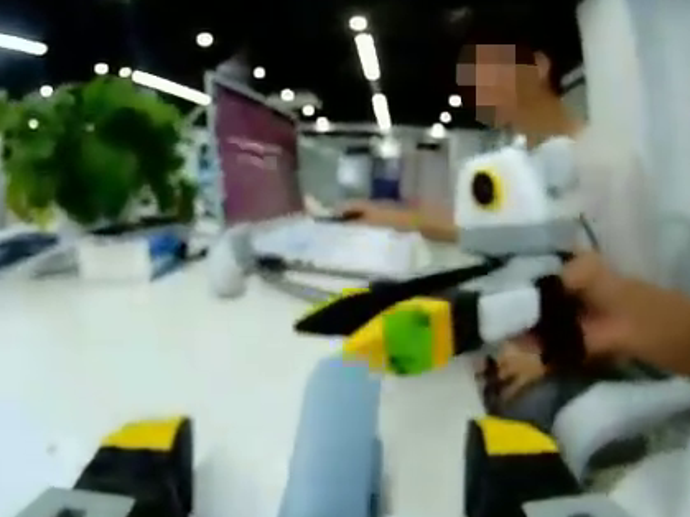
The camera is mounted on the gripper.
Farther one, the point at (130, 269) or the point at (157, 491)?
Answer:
point at (130, 269)
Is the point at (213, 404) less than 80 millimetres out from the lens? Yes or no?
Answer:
No.
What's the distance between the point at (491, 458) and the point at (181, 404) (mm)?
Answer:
148
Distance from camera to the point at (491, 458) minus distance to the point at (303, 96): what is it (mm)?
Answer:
-5124
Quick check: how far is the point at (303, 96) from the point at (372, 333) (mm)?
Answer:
5747
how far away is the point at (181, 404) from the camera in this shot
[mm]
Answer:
156
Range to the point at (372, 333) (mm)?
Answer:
133
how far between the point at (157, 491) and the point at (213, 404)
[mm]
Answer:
104
